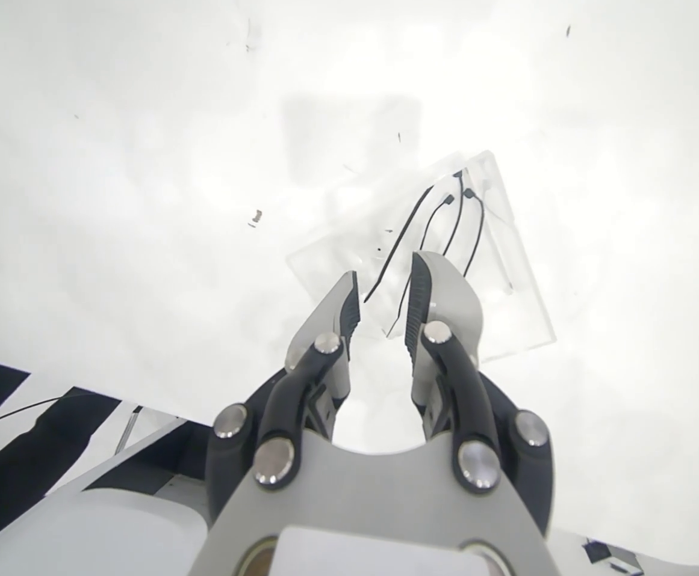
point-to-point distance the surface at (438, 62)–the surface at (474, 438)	141 millimeters
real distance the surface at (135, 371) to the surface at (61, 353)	58 millimeters
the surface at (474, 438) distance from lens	61 millimeters
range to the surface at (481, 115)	112 millimeters
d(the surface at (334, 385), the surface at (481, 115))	130 millimeters
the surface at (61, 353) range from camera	241 millimeters
